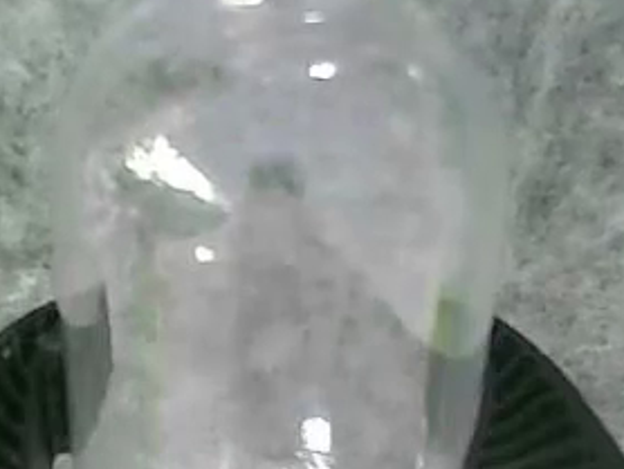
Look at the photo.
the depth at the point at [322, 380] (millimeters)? about 129 millimeters
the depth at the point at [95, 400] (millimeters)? about 129 millimeters
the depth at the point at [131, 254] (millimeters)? about 120 millimeters
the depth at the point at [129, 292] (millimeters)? about 122 millimeters
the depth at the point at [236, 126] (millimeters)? about 113 millimeters
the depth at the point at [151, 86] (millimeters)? about 110 millimeters
